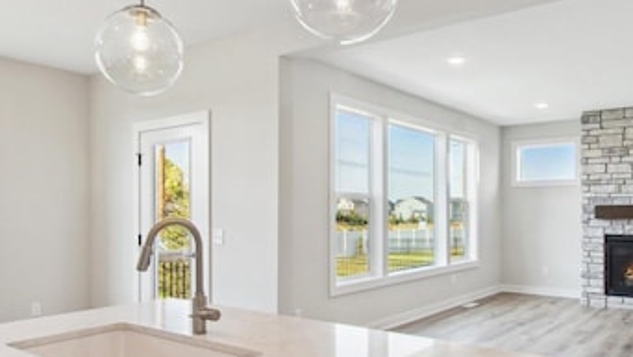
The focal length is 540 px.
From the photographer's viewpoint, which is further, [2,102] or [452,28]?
[2,102]

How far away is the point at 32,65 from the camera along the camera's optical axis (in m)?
5.26

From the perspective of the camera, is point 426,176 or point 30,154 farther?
point 426,176

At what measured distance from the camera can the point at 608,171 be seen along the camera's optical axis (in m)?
7.12

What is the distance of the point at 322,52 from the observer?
436cm

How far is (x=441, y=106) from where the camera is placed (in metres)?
6.89

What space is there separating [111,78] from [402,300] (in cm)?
438

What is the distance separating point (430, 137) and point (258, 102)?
322 cm

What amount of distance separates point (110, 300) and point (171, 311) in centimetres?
368

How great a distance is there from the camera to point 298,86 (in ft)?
15.1

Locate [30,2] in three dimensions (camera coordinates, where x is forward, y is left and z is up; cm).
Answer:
(381, 191, 117)

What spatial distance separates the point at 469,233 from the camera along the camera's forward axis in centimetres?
757

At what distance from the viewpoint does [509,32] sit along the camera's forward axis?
418 cm

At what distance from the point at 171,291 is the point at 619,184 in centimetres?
579

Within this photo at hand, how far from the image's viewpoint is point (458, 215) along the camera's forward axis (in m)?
7.40

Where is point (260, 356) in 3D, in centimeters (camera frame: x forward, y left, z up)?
(149, 15, -49)

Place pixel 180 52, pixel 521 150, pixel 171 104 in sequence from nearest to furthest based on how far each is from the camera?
pixel 180 52 → pixel 171 104 → pixel 521 150

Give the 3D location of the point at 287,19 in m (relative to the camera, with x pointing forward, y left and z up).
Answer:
(4.09, 0.20, 1.16)

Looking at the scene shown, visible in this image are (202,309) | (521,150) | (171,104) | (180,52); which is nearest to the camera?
(202,309)

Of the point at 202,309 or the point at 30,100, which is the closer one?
the point at 202,309

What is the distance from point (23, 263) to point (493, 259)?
6.20 m

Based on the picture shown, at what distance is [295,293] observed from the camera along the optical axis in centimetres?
443

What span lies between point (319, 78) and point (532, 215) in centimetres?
488
